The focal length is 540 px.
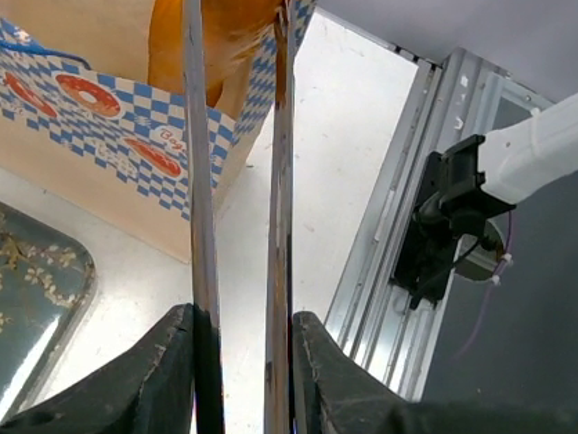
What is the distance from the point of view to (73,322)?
0.537 metres

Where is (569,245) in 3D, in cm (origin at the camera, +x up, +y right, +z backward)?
(-4.0, 38.4, -75.6)

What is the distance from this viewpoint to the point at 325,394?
0.279 ft

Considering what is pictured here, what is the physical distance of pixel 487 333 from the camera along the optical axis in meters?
0.668

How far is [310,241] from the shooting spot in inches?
25.50

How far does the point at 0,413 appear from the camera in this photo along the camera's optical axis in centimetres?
48.3

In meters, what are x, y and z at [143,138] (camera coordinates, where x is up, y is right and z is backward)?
(0.057, -0.108, -0.403)

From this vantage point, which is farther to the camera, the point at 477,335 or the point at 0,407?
the point at 477,335

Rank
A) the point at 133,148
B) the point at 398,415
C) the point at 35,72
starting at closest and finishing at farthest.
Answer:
the point at 398,415, the point at 35,72, the point at 133,148

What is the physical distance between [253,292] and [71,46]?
1.032 ft

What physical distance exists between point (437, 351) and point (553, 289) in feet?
0.660

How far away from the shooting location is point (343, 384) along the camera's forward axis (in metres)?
0.090

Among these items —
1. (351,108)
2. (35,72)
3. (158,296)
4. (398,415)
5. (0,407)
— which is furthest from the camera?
(351,108)

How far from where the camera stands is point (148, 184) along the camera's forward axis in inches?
18.32

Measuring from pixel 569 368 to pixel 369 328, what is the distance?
272 mm

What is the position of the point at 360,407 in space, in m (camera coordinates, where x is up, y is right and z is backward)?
(-0.028, 0.010, -0.078)

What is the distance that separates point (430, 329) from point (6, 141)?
0.503 meters

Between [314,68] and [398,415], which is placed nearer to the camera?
[398,415]

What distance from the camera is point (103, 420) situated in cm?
7.0

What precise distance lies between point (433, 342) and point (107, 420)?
2.024 ft

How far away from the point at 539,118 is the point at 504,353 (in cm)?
30.0

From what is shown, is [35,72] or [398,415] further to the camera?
[35,72]

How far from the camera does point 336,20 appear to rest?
0.804m
